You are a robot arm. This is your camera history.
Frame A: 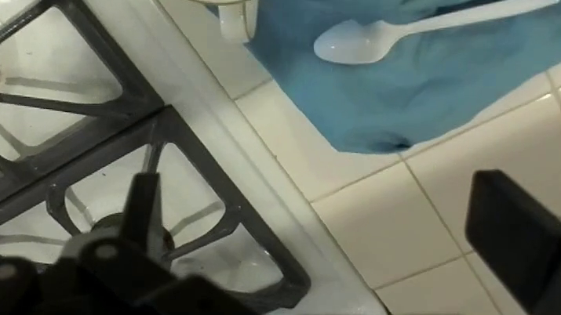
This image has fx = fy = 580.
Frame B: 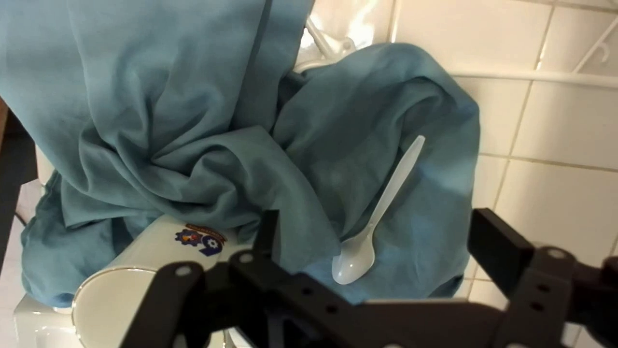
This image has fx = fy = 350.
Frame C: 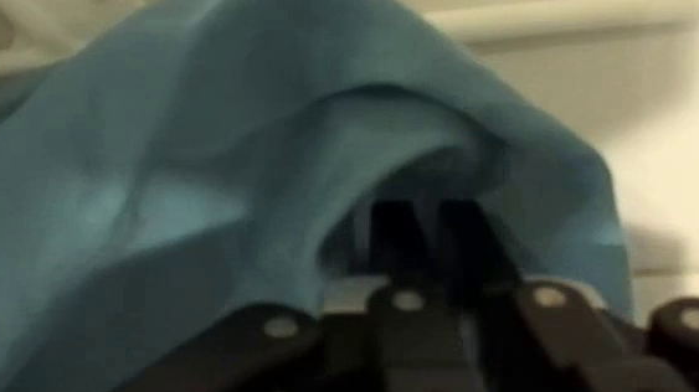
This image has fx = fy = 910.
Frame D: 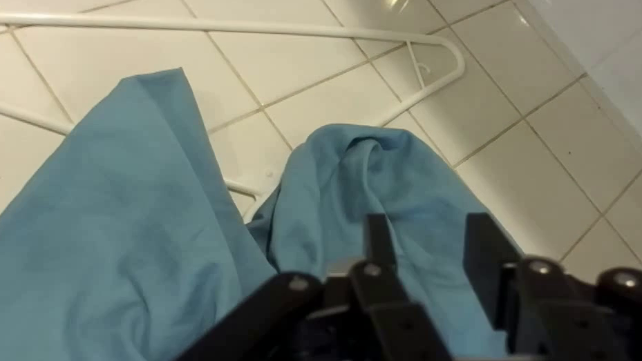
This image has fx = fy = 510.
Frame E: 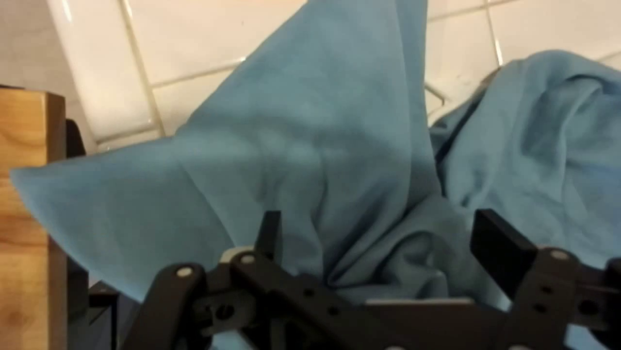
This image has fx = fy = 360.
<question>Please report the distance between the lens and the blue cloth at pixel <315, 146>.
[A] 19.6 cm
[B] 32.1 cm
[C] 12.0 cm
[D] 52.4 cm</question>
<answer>[A]</answer>
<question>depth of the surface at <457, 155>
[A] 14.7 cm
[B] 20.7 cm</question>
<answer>[B]</answer>
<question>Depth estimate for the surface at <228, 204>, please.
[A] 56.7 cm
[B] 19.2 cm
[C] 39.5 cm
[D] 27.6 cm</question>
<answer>[B]</answer>
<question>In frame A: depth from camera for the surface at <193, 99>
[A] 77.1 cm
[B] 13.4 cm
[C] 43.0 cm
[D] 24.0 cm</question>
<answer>[C]</answer>
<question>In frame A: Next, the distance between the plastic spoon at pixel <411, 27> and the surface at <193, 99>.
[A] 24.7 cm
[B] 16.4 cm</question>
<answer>[B]</answer>
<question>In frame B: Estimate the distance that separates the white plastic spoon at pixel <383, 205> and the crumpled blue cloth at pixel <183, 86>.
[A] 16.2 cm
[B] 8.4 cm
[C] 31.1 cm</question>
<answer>[A]</answer>
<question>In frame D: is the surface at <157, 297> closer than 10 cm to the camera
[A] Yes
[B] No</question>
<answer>[B]</answer>
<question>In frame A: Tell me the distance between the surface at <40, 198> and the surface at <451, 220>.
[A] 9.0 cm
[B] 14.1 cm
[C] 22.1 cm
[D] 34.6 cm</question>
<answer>[D]</answer>
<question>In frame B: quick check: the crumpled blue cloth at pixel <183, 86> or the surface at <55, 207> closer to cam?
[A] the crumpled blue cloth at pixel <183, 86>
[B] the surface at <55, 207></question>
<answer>[A]</answer>
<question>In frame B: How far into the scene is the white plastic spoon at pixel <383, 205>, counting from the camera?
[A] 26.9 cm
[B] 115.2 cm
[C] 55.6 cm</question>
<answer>[A]</answer>
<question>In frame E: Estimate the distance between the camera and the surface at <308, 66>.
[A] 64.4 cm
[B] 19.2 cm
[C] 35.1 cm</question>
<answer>[B]</answer>
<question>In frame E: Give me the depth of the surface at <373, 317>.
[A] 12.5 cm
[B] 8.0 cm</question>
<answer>[B]</answer>
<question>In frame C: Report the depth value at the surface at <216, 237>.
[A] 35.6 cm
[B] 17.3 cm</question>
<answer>[B]</answer>
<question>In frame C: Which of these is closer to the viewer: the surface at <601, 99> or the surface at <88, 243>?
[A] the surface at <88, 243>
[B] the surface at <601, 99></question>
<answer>[A]</answer>
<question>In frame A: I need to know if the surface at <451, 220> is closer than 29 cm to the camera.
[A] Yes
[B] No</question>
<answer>[B]</answer>
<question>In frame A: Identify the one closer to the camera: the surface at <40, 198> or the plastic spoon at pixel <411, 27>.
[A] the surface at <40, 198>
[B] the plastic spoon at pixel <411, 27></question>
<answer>[B]</answer>
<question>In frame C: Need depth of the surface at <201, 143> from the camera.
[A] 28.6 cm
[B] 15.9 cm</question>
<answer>[B]</answer>
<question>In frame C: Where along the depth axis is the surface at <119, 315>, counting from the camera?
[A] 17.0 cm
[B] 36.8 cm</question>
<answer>[A]</answer>
